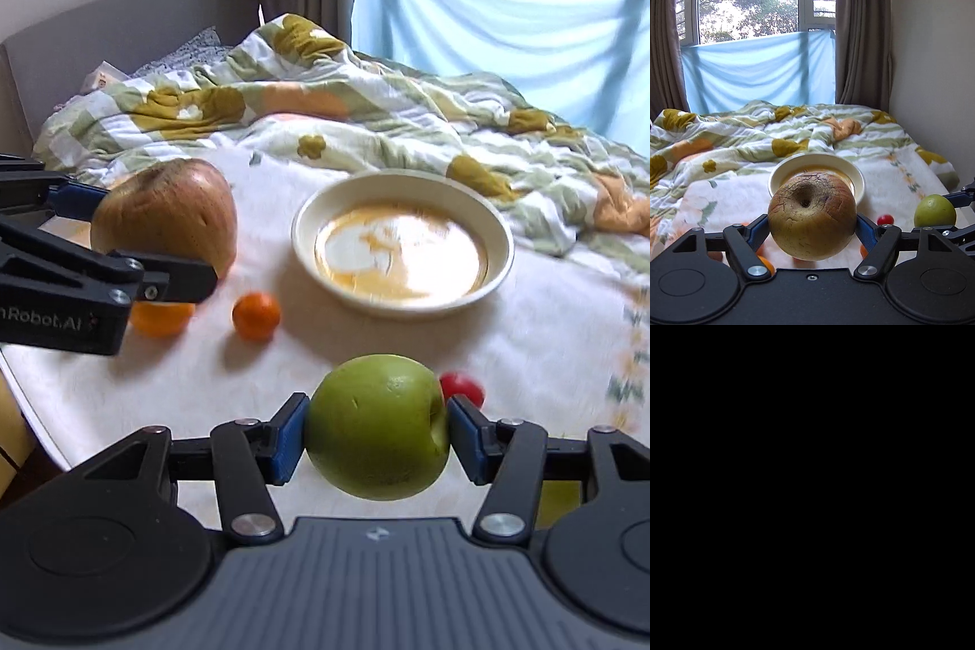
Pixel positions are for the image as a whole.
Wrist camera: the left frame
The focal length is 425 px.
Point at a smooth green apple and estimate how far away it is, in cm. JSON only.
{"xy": [377, 434], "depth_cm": 11.4}
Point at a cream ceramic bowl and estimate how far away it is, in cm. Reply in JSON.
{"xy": [504, 247], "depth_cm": 36.2}
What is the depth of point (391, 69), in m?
1.274
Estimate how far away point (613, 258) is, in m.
0.715
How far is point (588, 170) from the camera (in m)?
0.889
